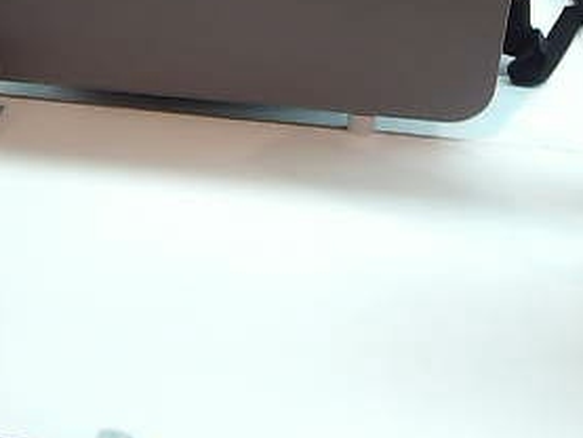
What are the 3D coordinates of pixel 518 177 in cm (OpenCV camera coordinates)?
(17.5, -3.3, 77.4)

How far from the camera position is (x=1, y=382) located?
558 millimetres

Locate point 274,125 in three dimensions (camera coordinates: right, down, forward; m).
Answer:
(-0.014, -0.081, 0.830)

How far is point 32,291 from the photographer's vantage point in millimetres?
628

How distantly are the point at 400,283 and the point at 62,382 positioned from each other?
23.4 centimetres

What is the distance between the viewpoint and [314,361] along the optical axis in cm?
58.9

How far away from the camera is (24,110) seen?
836 mm

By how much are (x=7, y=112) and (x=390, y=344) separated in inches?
16.58

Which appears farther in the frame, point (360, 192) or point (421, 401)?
point (360, 192)

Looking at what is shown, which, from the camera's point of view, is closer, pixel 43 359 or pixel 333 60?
pixel 43 359

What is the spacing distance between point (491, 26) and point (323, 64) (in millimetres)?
133

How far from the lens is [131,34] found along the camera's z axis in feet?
2.593

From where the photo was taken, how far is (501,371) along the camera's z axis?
593 millimetres

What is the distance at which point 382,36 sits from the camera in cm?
76.1

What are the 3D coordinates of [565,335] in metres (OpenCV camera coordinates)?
(0.166, 0.070, 0.624)

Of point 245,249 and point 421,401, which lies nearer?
point 421,401

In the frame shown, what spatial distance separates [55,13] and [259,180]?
22.9 cm

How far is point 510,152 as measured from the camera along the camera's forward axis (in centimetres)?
80.8

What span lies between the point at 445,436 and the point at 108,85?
43.5 centimetres

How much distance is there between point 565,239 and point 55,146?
40.2 centimetres

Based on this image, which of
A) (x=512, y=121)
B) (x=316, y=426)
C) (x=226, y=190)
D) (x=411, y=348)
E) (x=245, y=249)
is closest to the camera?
(x=316, y=426)

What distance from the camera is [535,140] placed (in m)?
0.827

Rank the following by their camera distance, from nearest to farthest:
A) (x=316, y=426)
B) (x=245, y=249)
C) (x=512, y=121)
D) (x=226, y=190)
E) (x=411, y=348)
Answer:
1. (x=316, y=426)
2. (x=411, y=348)
3. (x=245, y=249)
4. (x=226, y=190)
5. (x=512, y=121)
